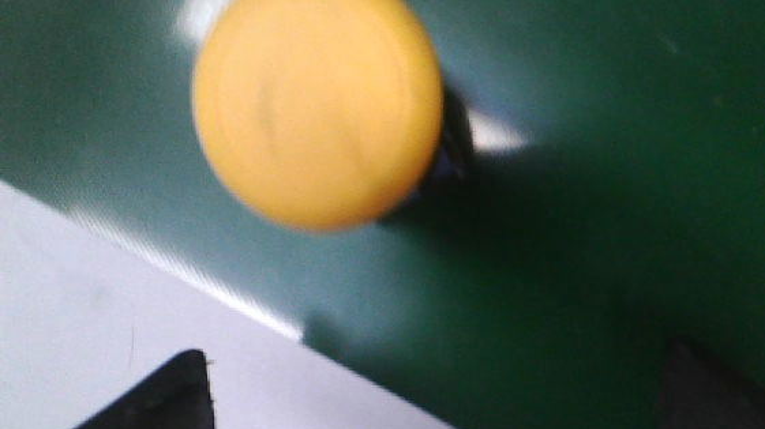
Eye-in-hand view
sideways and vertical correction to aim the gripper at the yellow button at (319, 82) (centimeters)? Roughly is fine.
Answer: You'd go 2 centimeters left and 5 centimeters up.
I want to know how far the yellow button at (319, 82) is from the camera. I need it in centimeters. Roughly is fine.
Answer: Looks like 10 centimeters.
